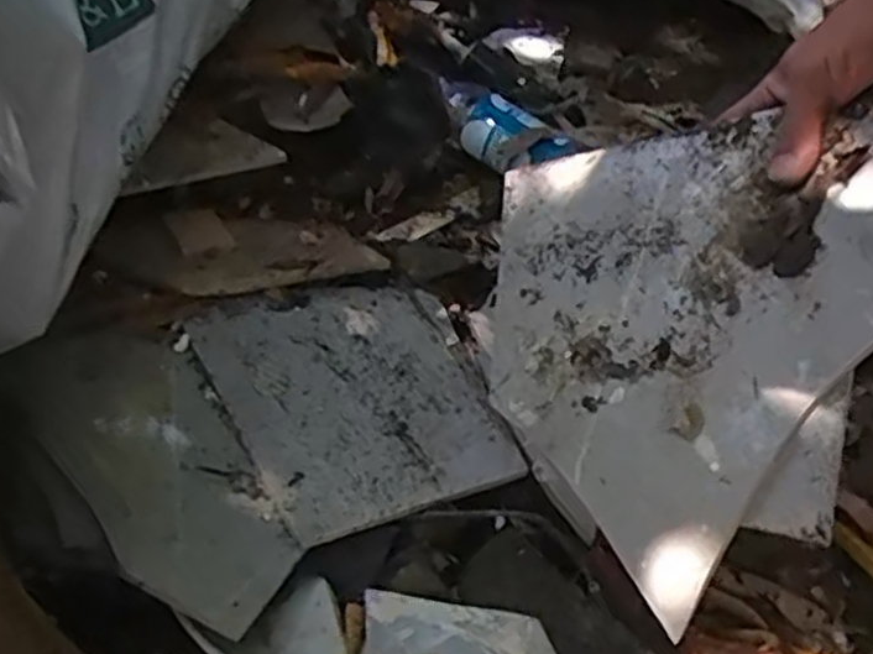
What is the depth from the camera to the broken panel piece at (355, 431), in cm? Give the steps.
Edge pixels: (184, 325), (526, 472)
Physical size across the view ≈ 31.0 cm
Size in the image = √((526 - 184)² + (472 - 325)²) = 372 px
Focal length ≈ 880 px
Distance from the camera = focal length × physical size / size in the image = 880 × 31.0 / 372 = 73.3 cm
